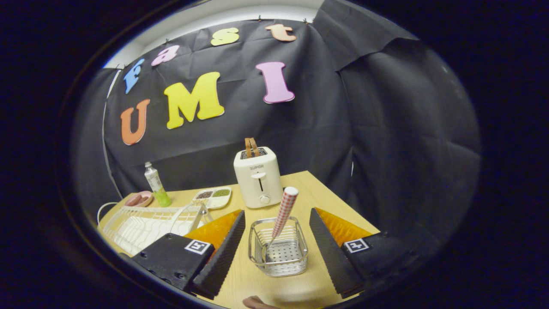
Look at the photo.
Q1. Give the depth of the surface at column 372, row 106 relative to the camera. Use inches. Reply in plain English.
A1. The estimated depth of the surface at column 372, row 106 from the camera is 19.7 inches.

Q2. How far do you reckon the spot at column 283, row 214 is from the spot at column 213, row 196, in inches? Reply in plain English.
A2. Going straight from the spot at column 283, row 214 to the spot at column 213, row 196 covers 17.6 inches.

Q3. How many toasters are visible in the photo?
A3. One toaster.

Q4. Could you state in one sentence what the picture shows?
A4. The picture shows a fisheye view of a gripper reaching towards a wire basket on a wooden table that also holds a white toaster and other kitchen items.

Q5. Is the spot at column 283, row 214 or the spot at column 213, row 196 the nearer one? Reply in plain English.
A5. Of the two, the spot at column 283, row 214 and the spot at column 213, row 196, the one nearest the camera is the spot at column 283, row 214.

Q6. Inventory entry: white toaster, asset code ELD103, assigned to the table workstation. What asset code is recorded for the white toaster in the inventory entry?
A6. The recorded asset code is ELD103.

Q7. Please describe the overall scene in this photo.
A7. A wooden table stands before a black fabric backdrop decorated with large colourful letters. On the table are a white toaster, a metal wire basket with a patterned handle standing up in it, a white rack, a bottle and a small divided dish. The two jaws of a gripper, each bearing a black-and-white marker, extend into view from below.

